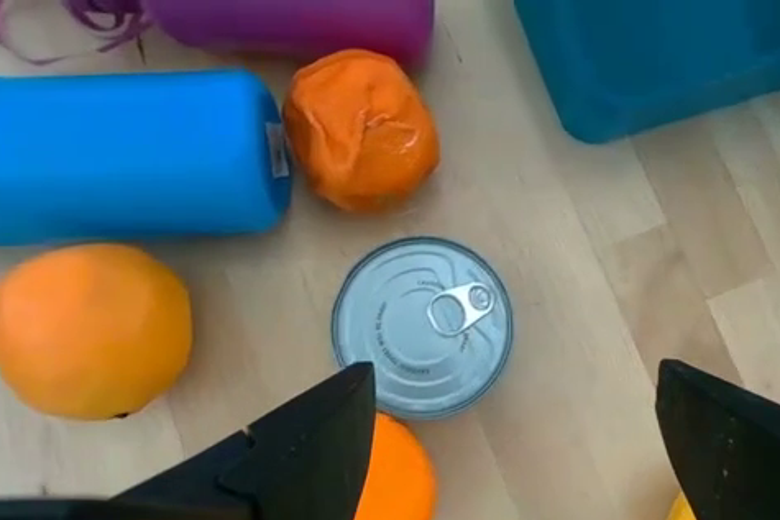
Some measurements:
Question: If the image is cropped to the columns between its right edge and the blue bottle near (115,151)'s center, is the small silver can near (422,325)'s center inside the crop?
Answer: yes

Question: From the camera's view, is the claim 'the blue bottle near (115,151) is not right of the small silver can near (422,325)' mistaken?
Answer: no

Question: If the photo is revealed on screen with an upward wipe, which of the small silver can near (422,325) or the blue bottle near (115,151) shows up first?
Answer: the small silver can

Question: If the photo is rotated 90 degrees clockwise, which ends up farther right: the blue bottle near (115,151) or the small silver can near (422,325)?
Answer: the blue bottle

